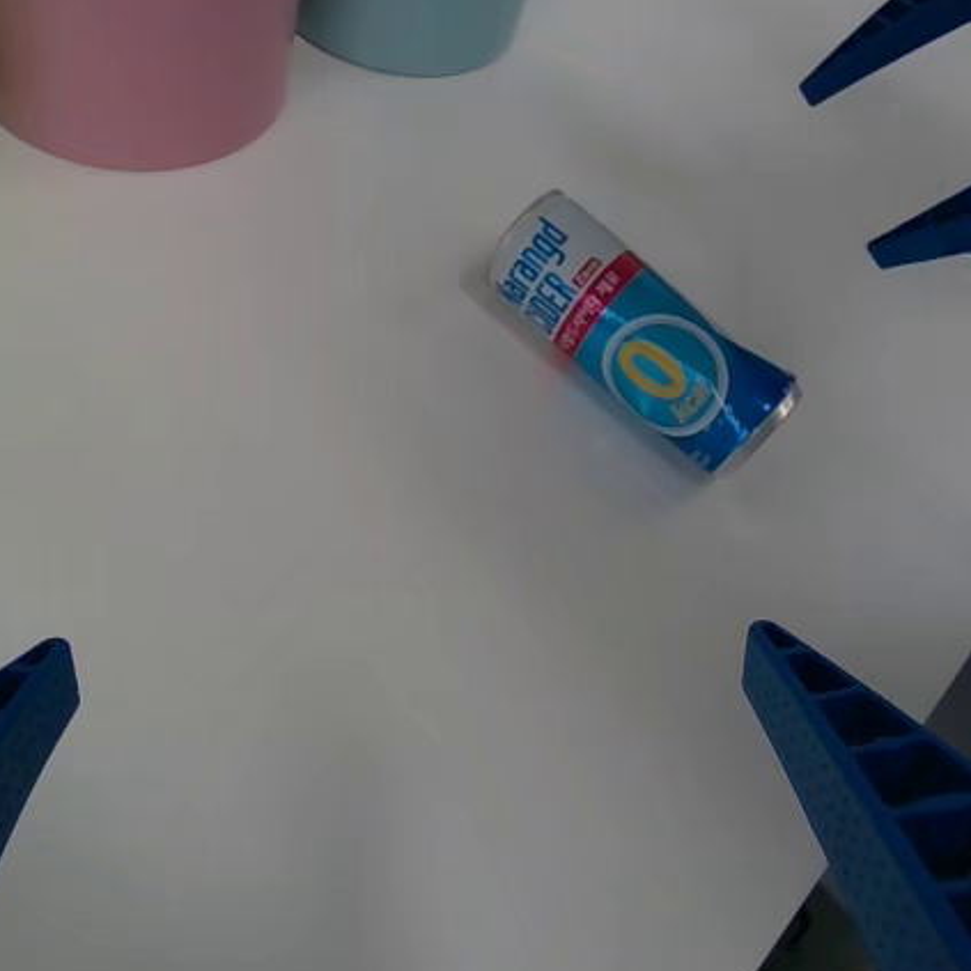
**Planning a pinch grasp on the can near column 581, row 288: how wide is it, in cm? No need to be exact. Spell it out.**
Five centimetres

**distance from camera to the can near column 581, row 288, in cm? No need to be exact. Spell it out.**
Thirty-six centimetres

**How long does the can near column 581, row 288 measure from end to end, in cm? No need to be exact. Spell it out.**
Thirteen centimetres

